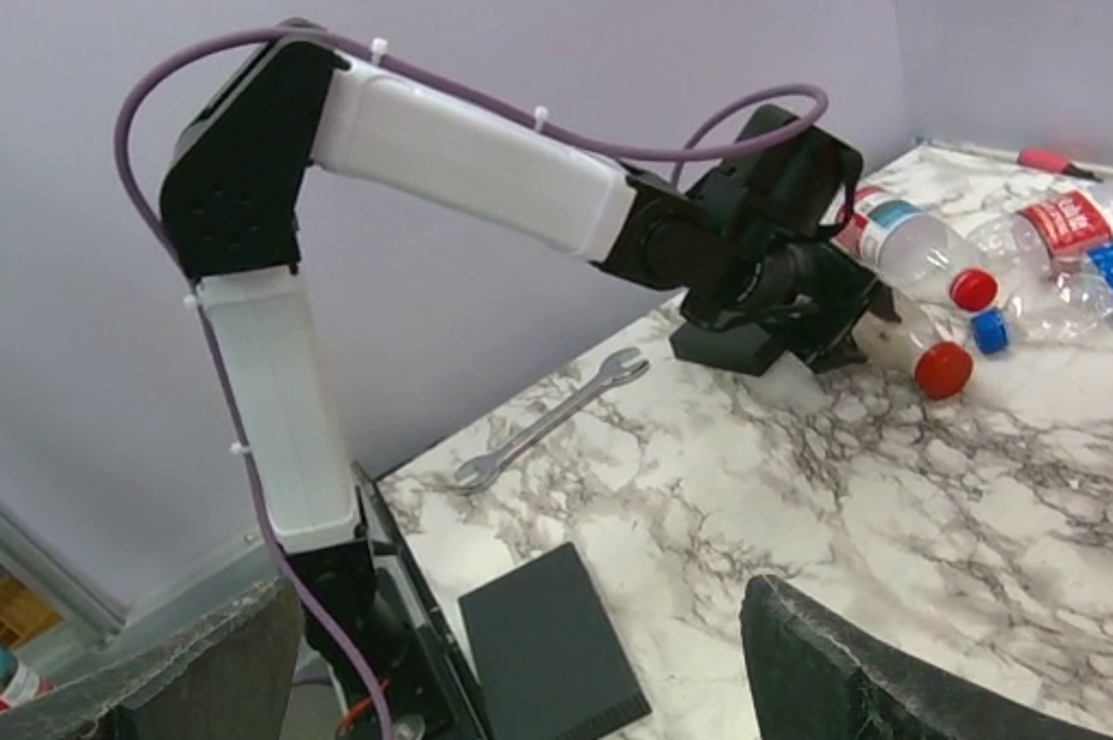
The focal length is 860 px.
Do you know how wide the red cap @ 944,366 is?
4.1 centimeters
